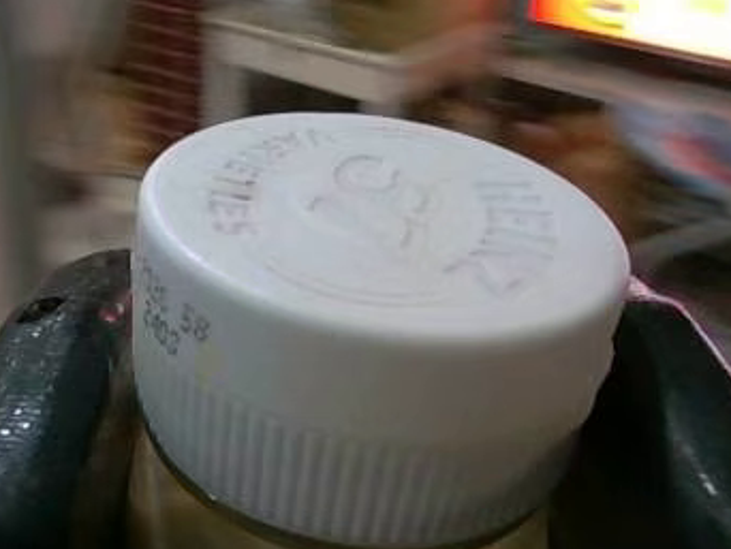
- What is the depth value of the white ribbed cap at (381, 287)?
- about 6 centimeters
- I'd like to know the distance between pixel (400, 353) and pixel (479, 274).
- about 1 centimeter
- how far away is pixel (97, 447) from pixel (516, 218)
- about 4 centimeters
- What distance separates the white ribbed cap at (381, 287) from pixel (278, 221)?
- about 1 centimeter
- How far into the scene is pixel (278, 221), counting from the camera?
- about 7 centimeters
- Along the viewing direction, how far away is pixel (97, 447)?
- about 6 centimeters
